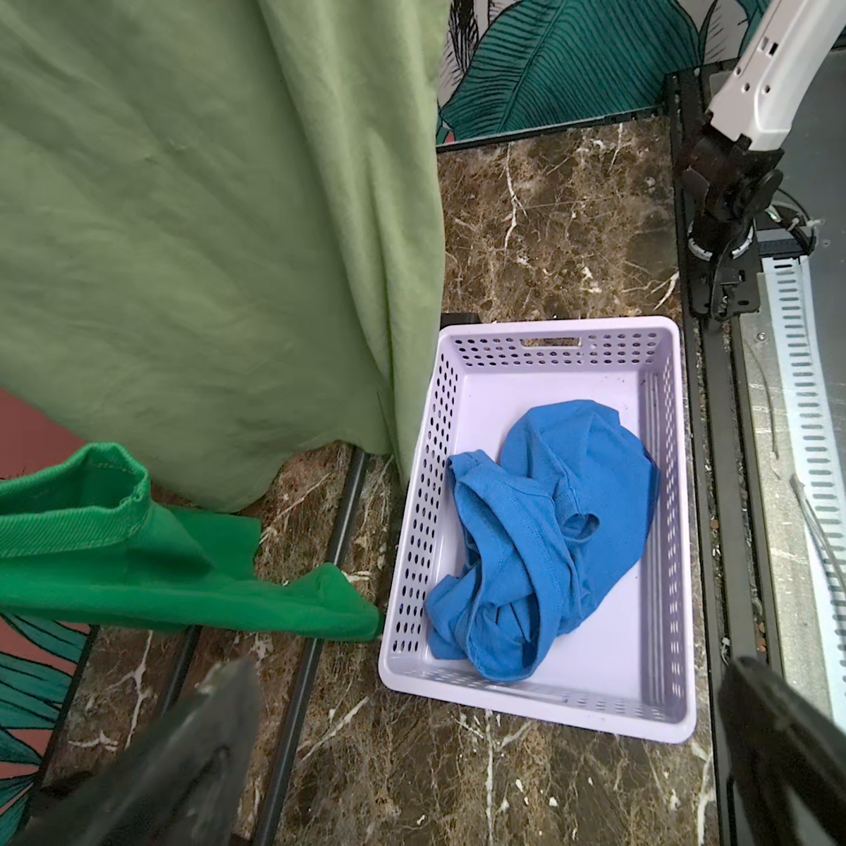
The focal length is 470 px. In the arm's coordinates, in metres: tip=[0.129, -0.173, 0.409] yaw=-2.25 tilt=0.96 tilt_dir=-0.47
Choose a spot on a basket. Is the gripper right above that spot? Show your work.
Basket: at (610, 679)
Where the gripper would land: (606, 664)
Gap right in the picture ≈ 0.002 m
Gap up in the picture ≈ -0.012 m
Picture right, in the arm's axes = (cos(yaw), sin(yaw)) = (cos(-2.25), sin(-2.25)) = (-0.628, -0.778)
Picture up, in the arm's axes = (-sin(yaw), cos(yaw)) = (0.778, -0.628)
Move = gap right · picture right + gap up · picture up = 0.002 · (-0.628, -0.778) + (-0.012) · (0.778, -0.628) = (-0.011, 0.006) m
Target = tip + move = (0.129, -0.173) + (-0.011, 0.006) = (0.118, -0.167) m
Length of the move = √((-0.011)² + 0.006²) = 0.013 m
Lined up (within 0.02 m)? 0.013 < 0.02, so yes
